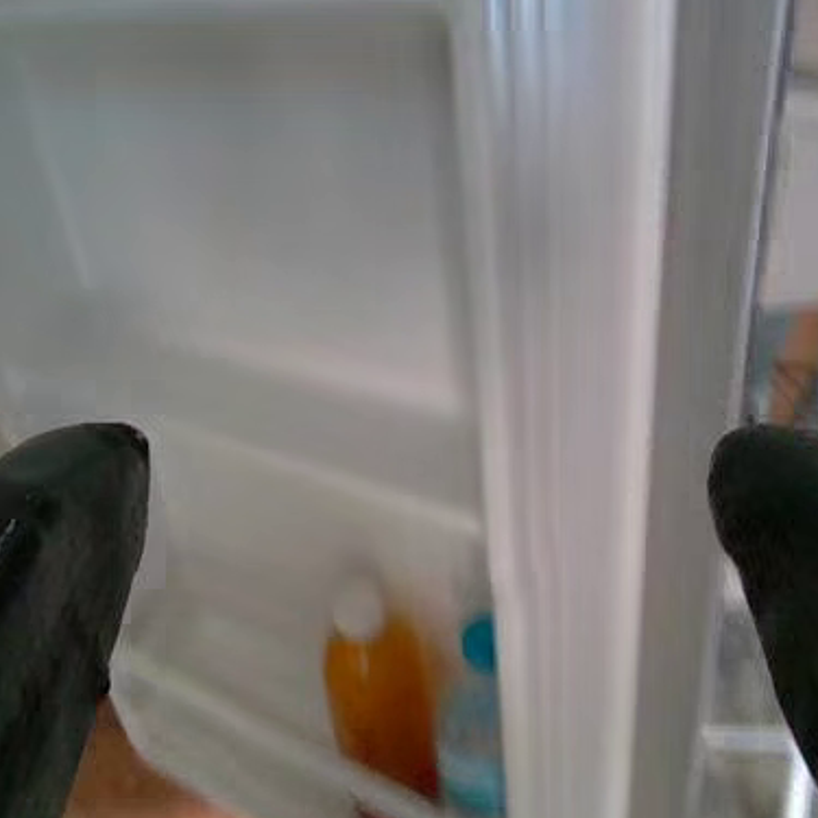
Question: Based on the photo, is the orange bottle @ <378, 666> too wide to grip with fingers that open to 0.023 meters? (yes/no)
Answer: yes

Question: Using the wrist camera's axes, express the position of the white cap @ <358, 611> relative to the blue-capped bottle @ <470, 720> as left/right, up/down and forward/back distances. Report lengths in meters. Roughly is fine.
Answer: 0.05 meters to the left, 0.04 meters up, 0.05 meters forward

